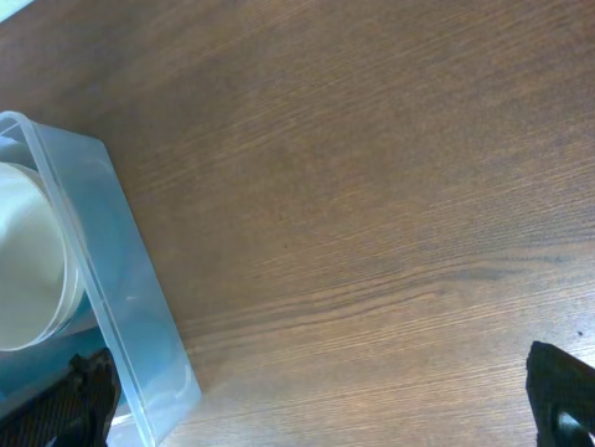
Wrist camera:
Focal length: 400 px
The left/right displacement of the container near (13, 140) relative to the tool tip is 26.2 centimeters to the left.
Along where the gripper points, the separation between its tips and the container near (13, 140) is 27.1 centimeters.
